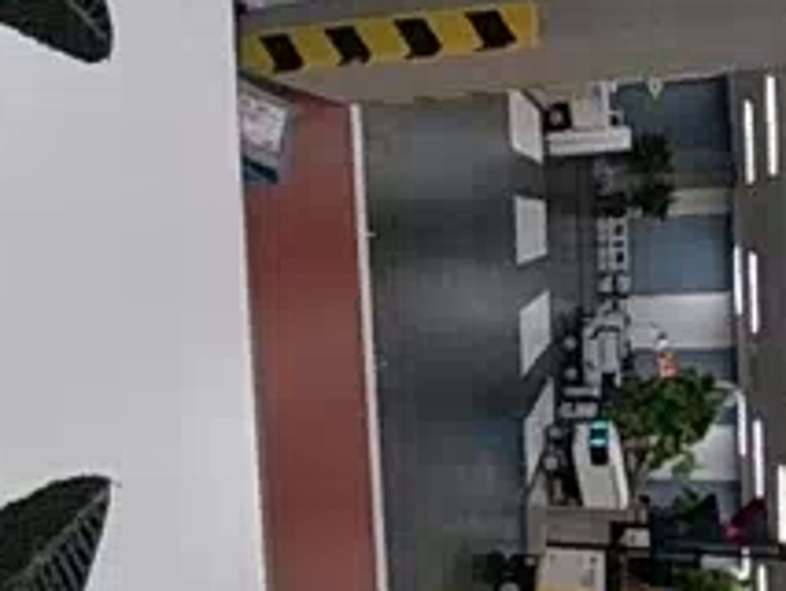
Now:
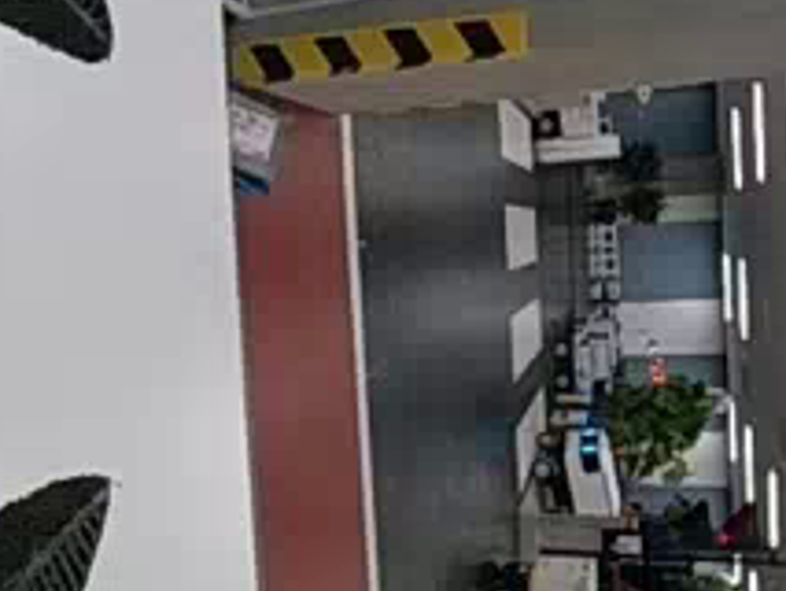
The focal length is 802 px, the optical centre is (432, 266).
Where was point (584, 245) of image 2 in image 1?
[594, 238]
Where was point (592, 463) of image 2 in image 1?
[600, 456]
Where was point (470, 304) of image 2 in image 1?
[480, 297]
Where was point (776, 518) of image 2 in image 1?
out of view
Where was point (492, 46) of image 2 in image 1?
[502, 36]
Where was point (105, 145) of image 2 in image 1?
[109, 130]
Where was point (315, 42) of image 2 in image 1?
[325, 32]
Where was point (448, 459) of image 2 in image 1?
[456, 451]
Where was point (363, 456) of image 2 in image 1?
[372, 447]
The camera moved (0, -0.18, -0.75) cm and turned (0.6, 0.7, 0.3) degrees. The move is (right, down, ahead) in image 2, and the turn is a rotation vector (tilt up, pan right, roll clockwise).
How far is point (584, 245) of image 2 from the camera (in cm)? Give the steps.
Same point in image 1: (594, 238)
Lens distortion: small
Corrected for the turn = (594, 238) rotated by (-0.6, -0.7, -0.3) degrees = (584, 246)
Parallax in y = 246 − 245 = 1 px, too small to triangulate
Depth by eye ≈ 985.4 cm
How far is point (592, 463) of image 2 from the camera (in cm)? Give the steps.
Same point in image 1: (600, 456)
Lens distortion: small
Corrected for the turn = (600, 456) rotated by (-0.6, -0.7, -0.3) degrees = (591, 464)
Parallax in x = 591 − 592 = -1 px, too small to triangulate
Depth by eye ≈ 718.2 cm
